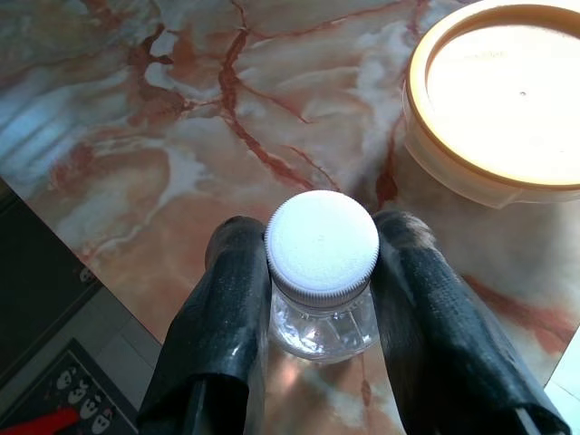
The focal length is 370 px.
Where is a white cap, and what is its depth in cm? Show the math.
Pixel: (321, 233)
Edges: (321, 190), (321, 307)
Apparent size = 307 - 190 = 117 px
Real size: about 2.9 cm
Distance from the camera = focal length * real size / apparent size = 370 * 2.9 / 117 = 9.2 cm
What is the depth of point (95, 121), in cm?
29.1
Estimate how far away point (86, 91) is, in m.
0.305
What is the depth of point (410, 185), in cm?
24.0
